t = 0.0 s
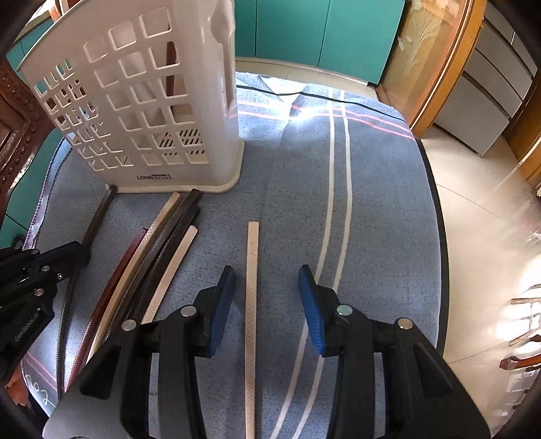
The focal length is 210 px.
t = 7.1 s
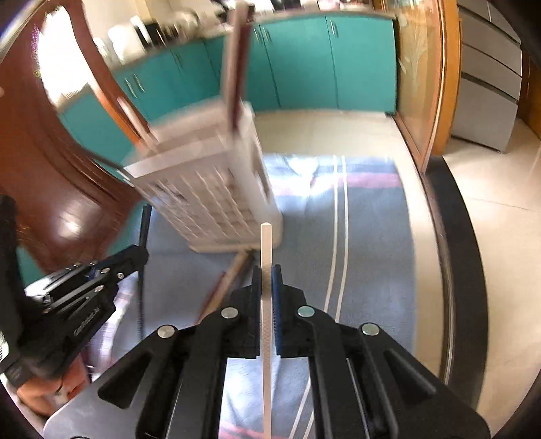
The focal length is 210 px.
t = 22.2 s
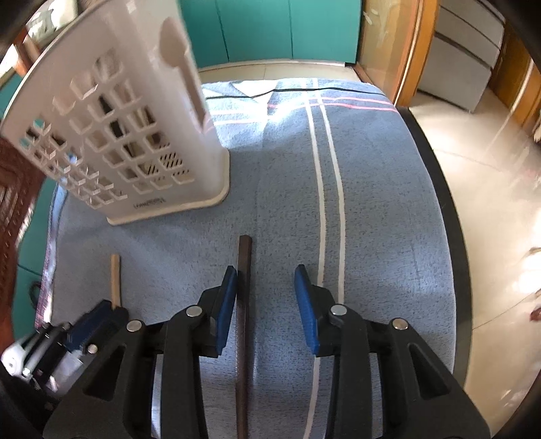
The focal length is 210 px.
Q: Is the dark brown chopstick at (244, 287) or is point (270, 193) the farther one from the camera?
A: Point (270, 193)
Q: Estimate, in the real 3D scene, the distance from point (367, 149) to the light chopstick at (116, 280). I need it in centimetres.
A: 24 cm
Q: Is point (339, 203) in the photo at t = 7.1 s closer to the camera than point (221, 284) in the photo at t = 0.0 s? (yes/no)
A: No
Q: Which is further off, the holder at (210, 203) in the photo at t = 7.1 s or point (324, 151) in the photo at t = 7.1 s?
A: Point (324, 151) in the photo at t = 7.1 s
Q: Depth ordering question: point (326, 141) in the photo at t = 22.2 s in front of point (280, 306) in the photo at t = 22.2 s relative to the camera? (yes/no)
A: No
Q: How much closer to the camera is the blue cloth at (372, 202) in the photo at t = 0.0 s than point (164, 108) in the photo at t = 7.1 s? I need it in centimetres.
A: 75 cm
